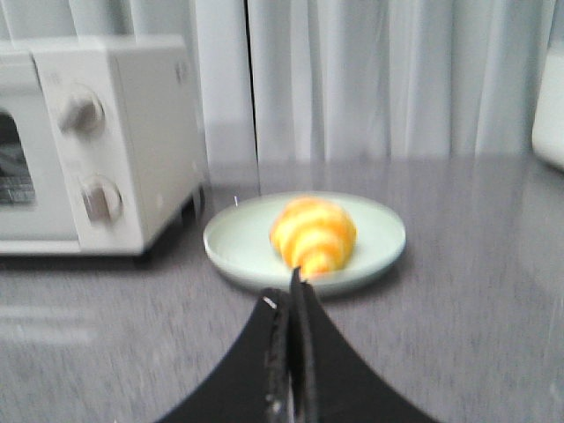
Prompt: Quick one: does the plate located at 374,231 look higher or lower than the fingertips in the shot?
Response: The plate located at 374,231 is higher in the shot.

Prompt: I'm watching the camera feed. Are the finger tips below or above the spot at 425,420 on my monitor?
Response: In the frame, the finger tips are above the spot at 425,420.

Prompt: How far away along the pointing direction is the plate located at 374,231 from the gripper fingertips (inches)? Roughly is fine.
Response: It's 13 inches.

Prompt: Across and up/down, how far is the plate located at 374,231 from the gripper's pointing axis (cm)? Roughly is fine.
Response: Move 10 centimeters to the right and 12 centimeters down.

